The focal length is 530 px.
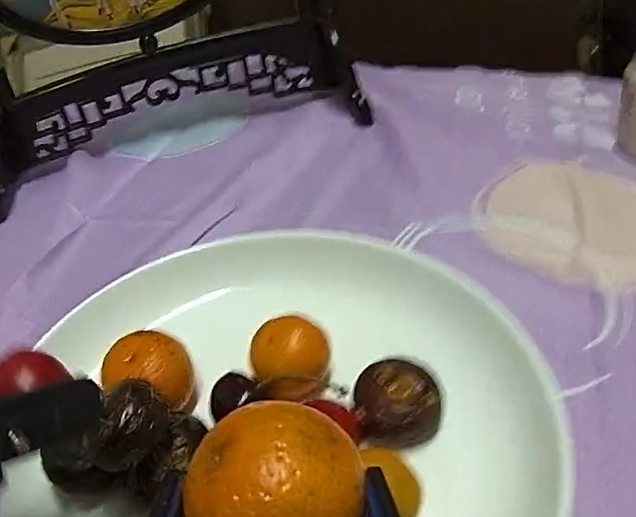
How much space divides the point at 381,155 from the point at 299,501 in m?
0.38

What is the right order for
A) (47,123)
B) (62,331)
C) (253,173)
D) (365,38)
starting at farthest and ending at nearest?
(365,38)
(47,123)
(253,173)
(62,331)

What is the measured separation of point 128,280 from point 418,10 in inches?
39.03

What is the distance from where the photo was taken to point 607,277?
28.9cm

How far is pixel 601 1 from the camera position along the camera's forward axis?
0.86 meters

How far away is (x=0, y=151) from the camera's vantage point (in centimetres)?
46.9

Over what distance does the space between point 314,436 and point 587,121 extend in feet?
1.63

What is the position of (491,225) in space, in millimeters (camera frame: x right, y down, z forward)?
(116, -25, 343)

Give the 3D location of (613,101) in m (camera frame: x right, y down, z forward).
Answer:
(0.327, -0.187, 0.510)

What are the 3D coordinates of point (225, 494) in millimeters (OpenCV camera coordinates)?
(-18, 45, 94)

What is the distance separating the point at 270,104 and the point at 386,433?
1.416ft

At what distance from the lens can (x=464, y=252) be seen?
1.057 ft

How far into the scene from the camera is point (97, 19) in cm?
44.6

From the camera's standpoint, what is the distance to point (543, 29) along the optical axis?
0.98 m

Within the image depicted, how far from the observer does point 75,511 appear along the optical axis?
7.77 inches

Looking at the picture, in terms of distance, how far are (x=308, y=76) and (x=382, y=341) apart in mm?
374

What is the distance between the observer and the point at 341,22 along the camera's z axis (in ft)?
3.59

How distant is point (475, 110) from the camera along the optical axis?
502mm

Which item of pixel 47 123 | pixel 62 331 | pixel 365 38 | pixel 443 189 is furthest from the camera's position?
pixel 365 38

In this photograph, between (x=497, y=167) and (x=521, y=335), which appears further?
(x=497, y=167)

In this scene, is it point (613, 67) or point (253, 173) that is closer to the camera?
point (253, 173)

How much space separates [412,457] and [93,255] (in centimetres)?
28.0

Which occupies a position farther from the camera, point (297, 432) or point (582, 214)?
point (582, 214)
